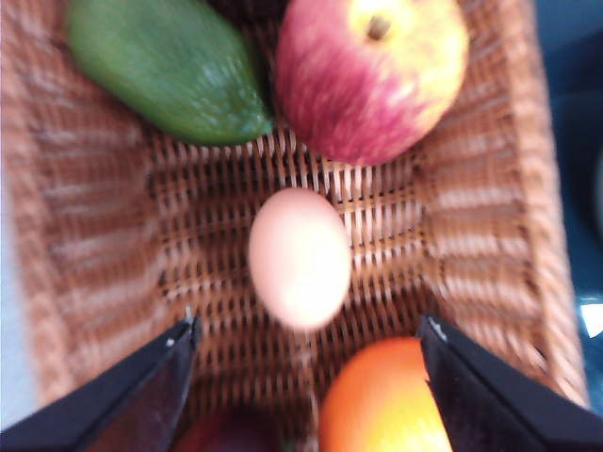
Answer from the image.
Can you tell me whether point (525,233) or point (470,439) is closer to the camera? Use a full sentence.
Between point (525,233) and point (470,439), the lens is nearest to point (470,439).
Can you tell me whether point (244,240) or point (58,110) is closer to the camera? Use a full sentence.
Between point (244,240) and point (58,110), the lens is nearest to point (58,110).
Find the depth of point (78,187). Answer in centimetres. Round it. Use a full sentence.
The camera is separated from point (78,187) by 16 centimeters.
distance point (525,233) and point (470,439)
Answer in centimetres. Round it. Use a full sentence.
The estimated distance from point (470,439) to point (525,233) is 10 centimeters.
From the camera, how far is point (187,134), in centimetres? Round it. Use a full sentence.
Point (187,134) is at a depth of 16 centimeters.
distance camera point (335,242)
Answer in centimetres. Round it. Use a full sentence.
The camera sees point (335,242) at a depth of 17 centimeters.
